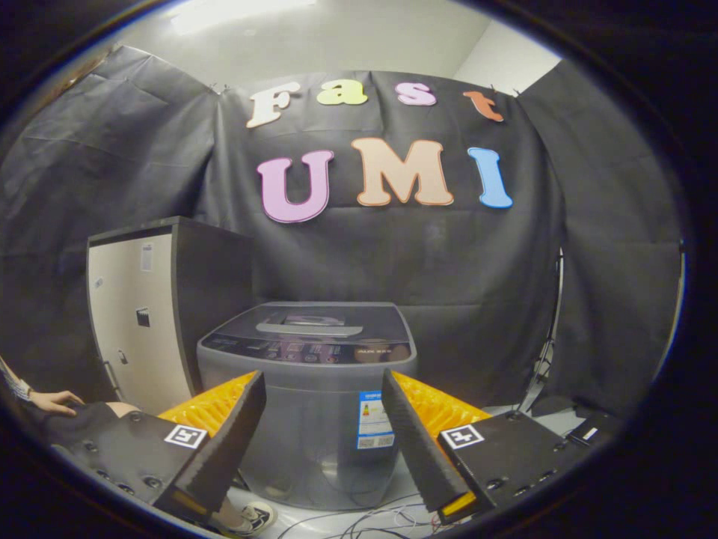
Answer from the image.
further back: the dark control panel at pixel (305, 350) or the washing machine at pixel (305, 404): the dark control panel
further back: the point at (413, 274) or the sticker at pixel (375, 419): the point at (413, 274)
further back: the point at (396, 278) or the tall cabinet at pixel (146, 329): the point at (396, 278)
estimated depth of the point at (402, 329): 42.8cm
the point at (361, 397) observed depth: 29.7cm
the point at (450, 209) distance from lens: 76.7cm
